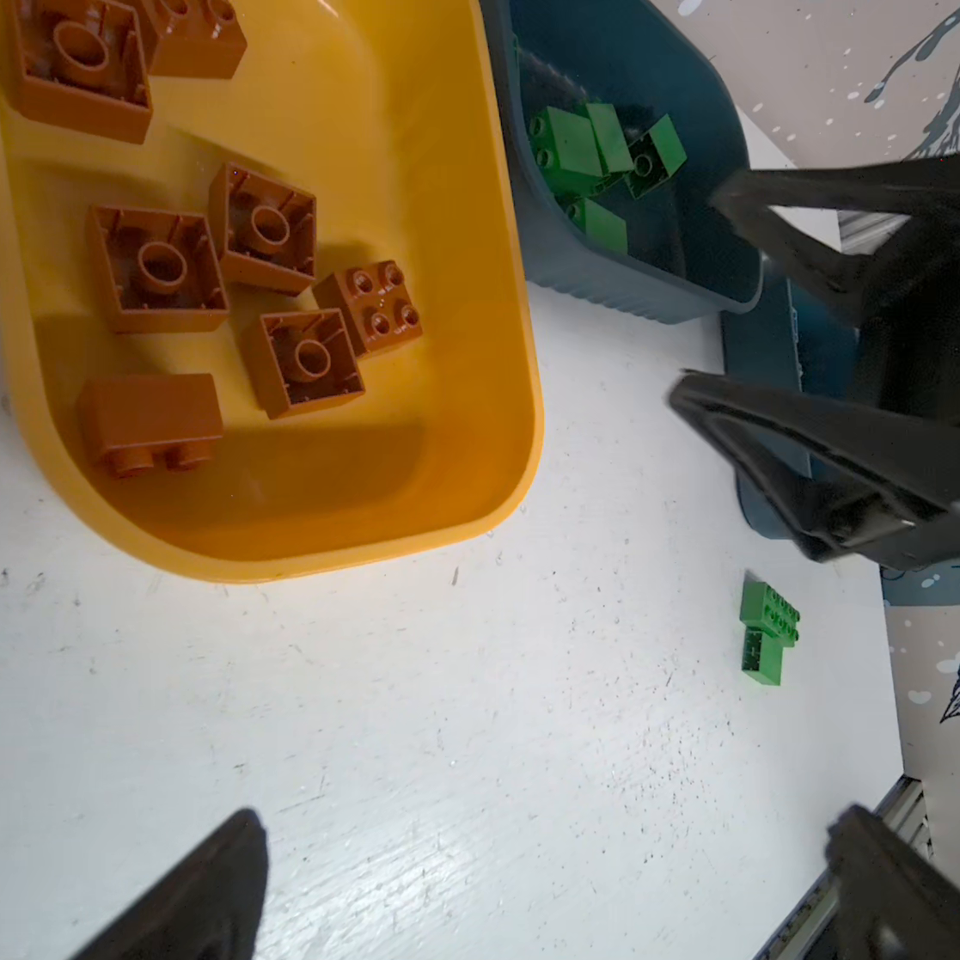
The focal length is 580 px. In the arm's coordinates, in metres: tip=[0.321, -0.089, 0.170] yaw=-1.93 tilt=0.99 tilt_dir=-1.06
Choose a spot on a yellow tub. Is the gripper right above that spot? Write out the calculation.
Yellow tub: pixel (353, 109)
Where the gripper would land: (221, 737)
Error right in the image: about 0.022 m
Error up in the image: about 0.251 m
Image right, in the arm's axes = (cos(yaw), sin(yaw)) = (cos(-1.93), sin(-1.93)) = (-0.352, -0.936)
Image up, in the arm's axes = (-sin(yaw), cos(yaw)) = (0.936, -0.352)
Move = error right * image right + error up * image up = 0.022 * (-0.352, -0.936) + 0.251 * (0.936, -0.352) = (0.227, -0.109) m
Target = tip + move = (0.321, -0.089) + (0.227, -0.109) = (0.548, -0.198) m
Distance to move = sqrt(0.227^2 + (-0.109)^2) = 0.252 m
Lined up (within 0.02 m)? 0.252 >= 0.02, so no
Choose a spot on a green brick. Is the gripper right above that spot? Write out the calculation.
Green brick: pixel (766, 610)
Where the gripper would land: (221, 737)
Error right in the image: about 0.392 m
Error up in the image: about 0.054 m
Image right, in the arm's axes = (cos(yaw), sin(yaw)) = (cos(-1.93), sin(-1.93)) = (-0.352, -0.936)
Image up, in the arm's axes = (-sin(yaw), cos(yaw)) = (0.936, -0.352)
Move = error right * image right + error up * image up = 0.392 * (-0.352, -0.936) + 0.054 * (0.936, -0.352) = (-0.087, -0.386) m
Target = tip + move = (0.321, -0.089) + (-0.087, -0.386) = (0.234, -0.475) m
Distance to move = sqrt((-0.087)^2 + (-0.386)^2) = 0.396 m
Lined up (within 0.02 m)? 0.396 >= 0.02, so no
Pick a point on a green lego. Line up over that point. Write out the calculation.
Green lego: pixel (657, 148)
Where the gripper would land: (221, 737)
Error right in the image: about 0.218 m
Error up in the image: about 0.337 m
Image right, in the arm's axes = (cos(yaw), sin(yaw)) = (cos(-1.93), sin(-1.93)) = (-0.352, -0.936)
Image up, in the arm's axes = (-sin(yaw), cos(yaw)) = (0.936, -0.352)
Move = error right * image right + error up * image up = 0.218 * (-0.352, -0.936) + 0.337 * (0.936, -0.352) = (0.239, -0.323) m
Target = tip + move = (0.321, -0.089) + (0.239, -0.323) = (0.560, -0.412) m
Distance to move = sqrt(0.239^2 + (-0.323)^2) = 0.402 m
Already lined up (within 0.02 m)? 0.402 >= 0.02, so no
